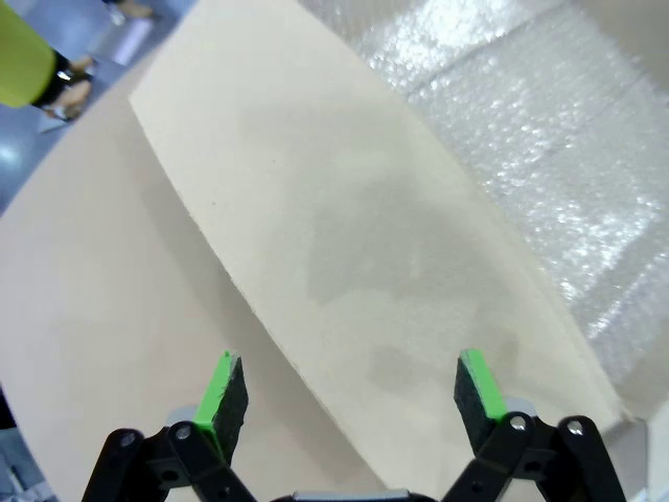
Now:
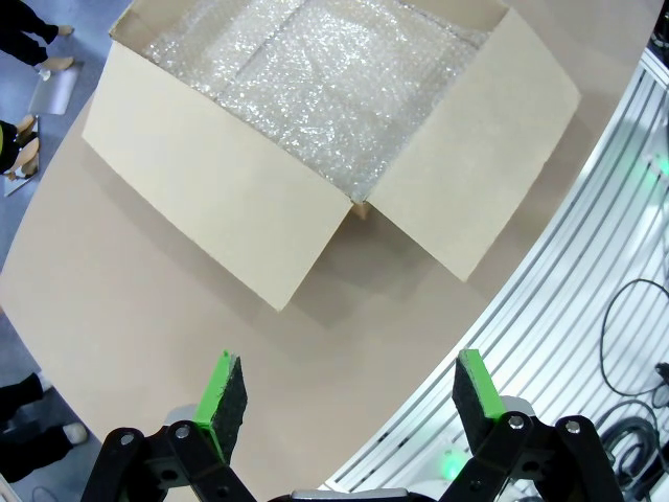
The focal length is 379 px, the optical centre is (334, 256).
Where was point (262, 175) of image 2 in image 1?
[499, 325]
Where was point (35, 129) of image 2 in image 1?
[89, 71]
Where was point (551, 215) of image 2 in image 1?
out of view
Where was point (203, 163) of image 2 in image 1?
[370, 249]
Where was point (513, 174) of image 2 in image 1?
out of view
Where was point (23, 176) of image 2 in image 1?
[63, 117]
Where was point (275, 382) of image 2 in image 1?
out of view
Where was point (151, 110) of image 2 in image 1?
[276, 95]
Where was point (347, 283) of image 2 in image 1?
hidden
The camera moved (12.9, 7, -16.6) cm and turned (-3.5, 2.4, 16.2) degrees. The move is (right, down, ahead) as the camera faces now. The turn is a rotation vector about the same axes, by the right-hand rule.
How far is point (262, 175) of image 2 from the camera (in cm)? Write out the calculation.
Same point in image 1: (499, 325)
Lens distortion: too large to triangulate
Estimated depth ≈ 31.7 cm
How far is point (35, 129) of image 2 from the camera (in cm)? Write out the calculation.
Same point in image 1: (89, 71)
Lens distortion: too large to triangulate
Estimated depth ≈ 150.3 cm
